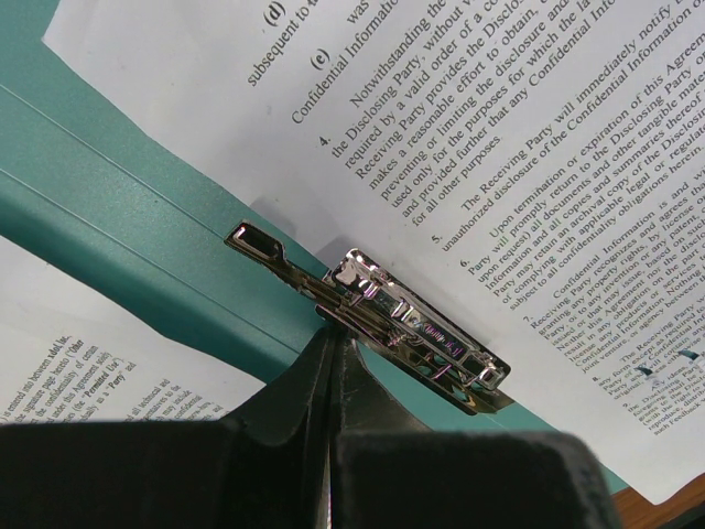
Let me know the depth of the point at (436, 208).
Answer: 5.1 inches
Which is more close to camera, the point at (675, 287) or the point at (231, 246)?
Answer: the point at (231, 246)
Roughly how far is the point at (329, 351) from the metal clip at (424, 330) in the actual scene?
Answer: 1.3 inches
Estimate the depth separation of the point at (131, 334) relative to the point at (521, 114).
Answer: 1.0 inches
